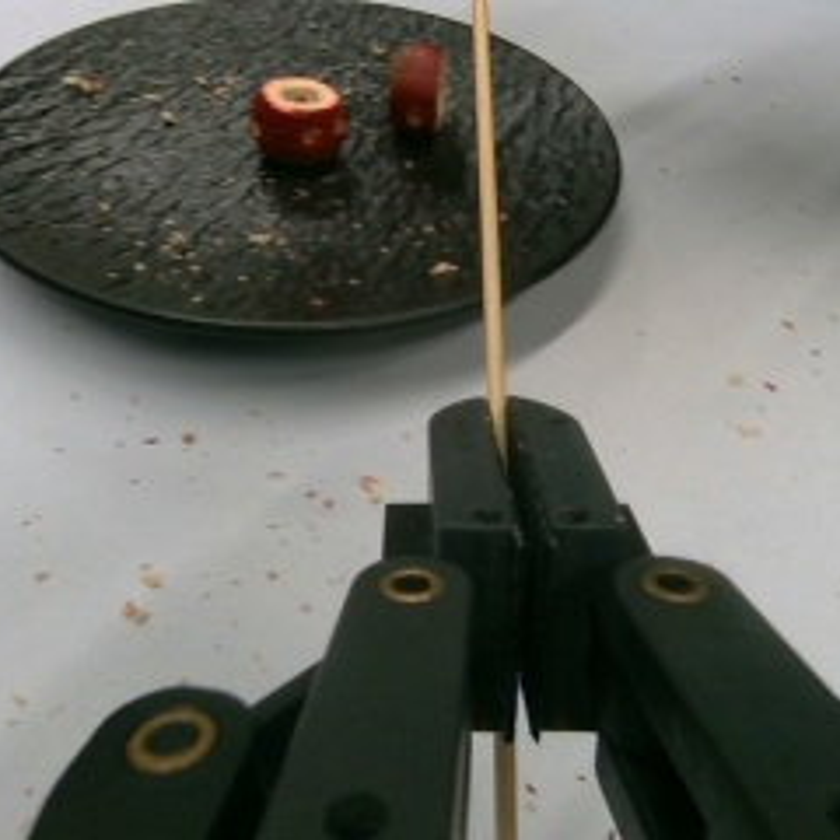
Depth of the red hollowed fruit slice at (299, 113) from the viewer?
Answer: Approximately 237 mm.
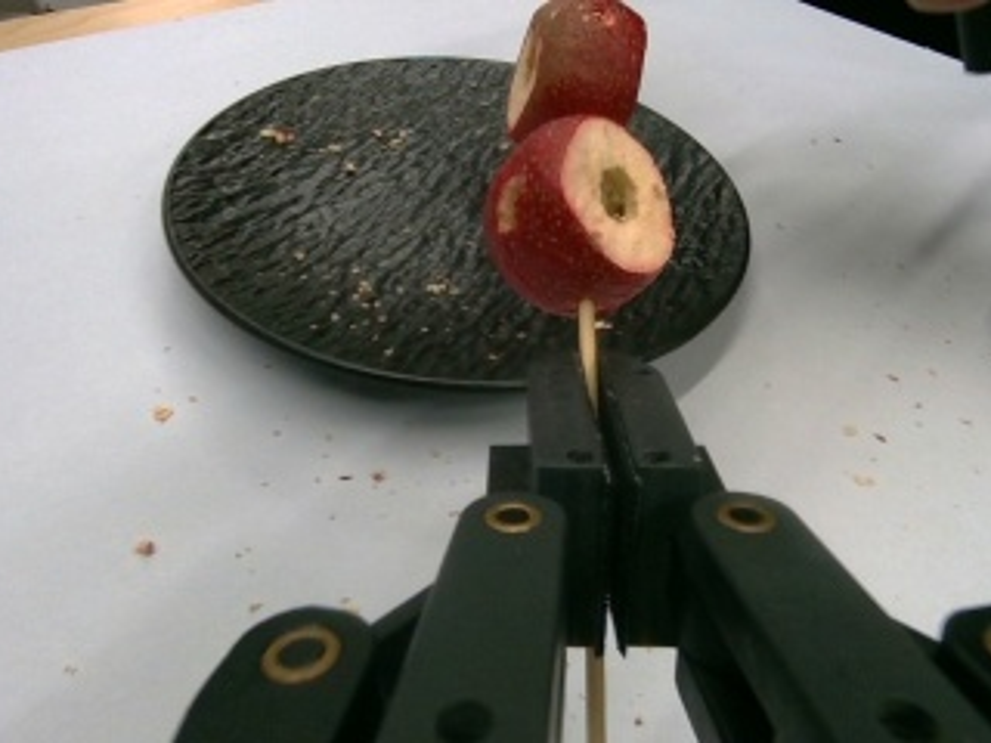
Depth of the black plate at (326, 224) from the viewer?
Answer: Approximately 239 mm.
